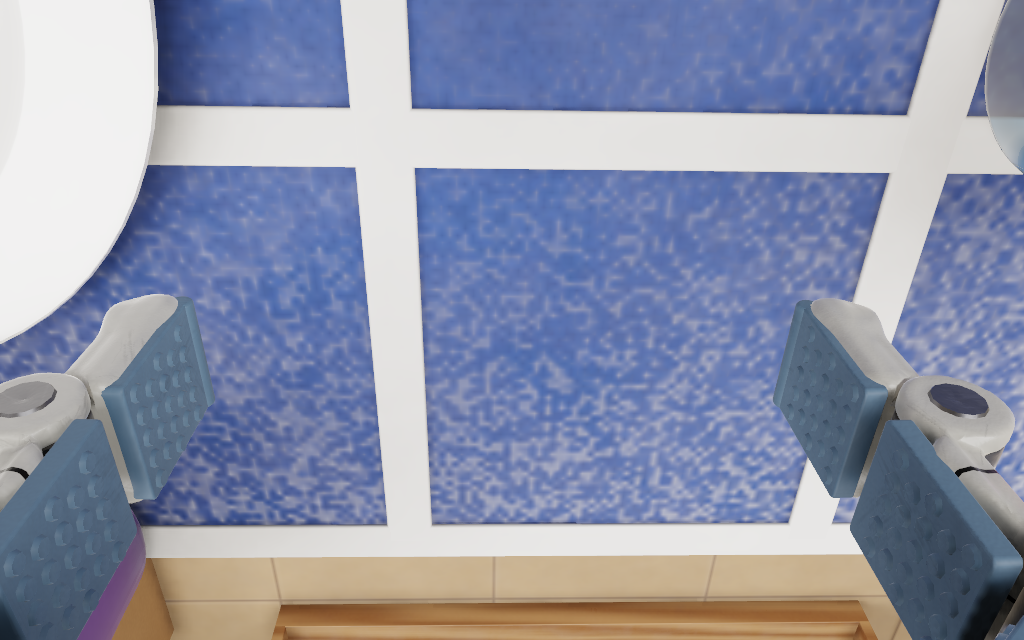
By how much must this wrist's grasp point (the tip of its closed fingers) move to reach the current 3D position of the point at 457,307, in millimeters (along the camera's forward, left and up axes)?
(89, 14, 9)

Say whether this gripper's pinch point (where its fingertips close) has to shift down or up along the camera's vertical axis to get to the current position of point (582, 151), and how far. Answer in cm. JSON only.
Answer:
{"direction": "up", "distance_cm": 5.0}

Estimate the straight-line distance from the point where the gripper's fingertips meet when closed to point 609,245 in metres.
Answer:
0.09

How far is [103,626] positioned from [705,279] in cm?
21.7

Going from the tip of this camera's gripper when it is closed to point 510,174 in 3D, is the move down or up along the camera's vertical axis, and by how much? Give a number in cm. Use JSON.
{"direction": "up", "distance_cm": 4.5}

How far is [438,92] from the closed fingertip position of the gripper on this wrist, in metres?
0.09

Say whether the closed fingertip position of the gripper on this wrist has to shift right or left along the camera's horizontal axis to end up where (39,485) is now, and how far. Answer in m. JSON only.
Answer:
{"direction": "left", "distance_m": 0.055}

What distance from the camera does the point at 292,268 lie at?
0.726 feet

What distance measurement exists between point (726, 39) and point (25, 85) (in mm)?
170

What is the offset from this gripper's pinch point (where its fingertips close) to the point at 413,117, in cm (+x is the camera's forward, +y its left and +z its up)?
(5.7, 2.3, 5.8)

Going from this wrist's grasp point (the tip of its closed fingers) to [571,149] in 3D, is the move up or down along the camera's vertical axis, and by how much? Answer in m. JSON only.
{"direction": "up", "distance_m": 0.051}

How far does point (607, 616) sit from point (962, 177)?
133.5 cm

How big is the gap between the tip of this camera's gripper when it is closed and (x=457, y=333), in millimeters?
95

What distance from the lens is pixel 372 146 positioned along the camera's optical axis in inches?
7.91

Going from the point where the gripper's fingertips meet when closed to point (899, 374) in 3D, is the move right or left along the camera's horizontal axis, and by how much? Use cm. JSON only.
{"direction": "right", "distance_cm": 6.1}

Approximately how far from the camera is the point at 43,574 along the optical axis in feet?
0.30

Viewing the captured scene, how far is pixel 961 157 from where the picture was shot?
207 millimetres

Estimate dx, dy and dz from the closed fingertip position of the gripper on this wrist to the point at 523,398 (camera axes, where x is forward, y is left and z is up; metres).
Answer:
(0.108, -0.006, -0.021)

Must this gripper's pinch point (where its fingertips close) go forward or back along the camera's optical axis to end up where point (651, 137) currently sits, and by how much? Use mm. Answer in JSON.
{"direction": "forward", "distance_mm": 62}

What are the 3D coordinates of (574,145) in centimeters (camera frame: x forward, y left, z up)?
(20.2, -1.7, 4.7)
